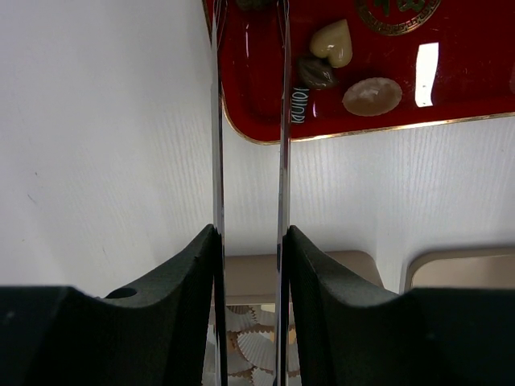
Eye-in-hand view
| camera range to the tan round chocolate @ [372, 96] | 20.5 cm |
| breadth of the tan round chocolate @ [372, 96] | 2.4 cm |
